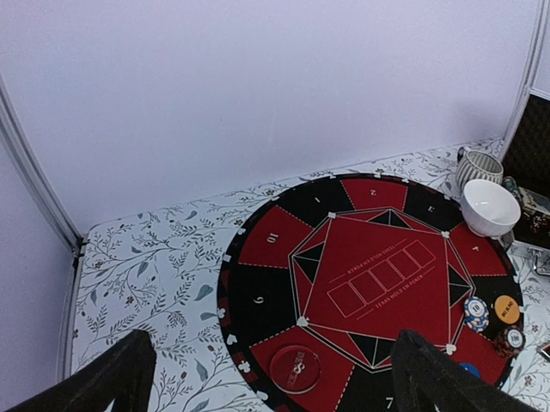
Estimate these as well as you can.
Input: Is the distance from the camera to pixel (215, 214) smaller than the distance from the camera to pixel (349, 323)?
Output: No.
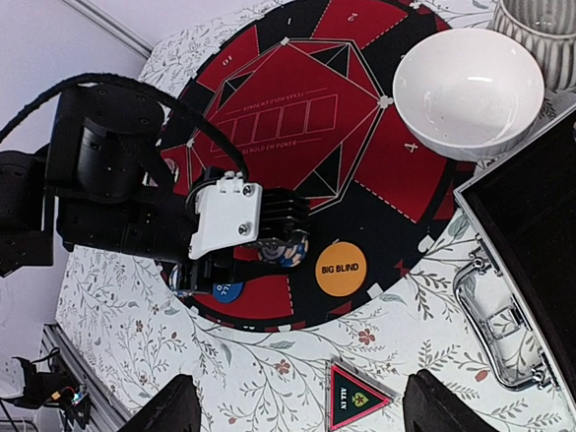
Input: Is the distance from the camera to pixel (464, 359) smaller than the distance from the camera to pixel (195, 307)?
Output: Yes.
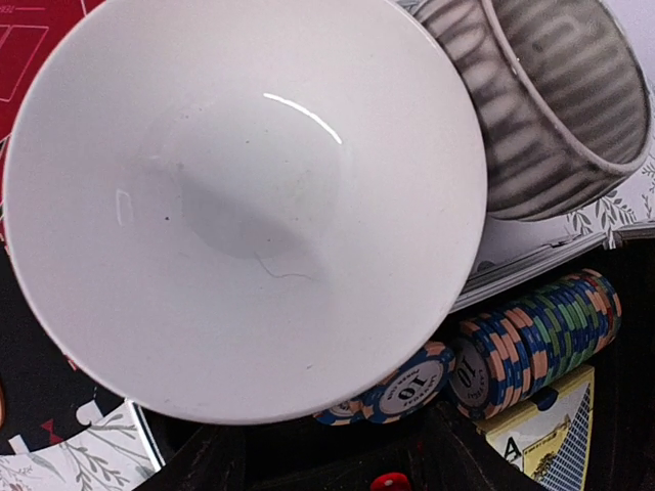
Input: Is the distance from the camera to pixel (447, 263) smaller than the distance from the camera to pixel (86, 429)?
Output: Yes.
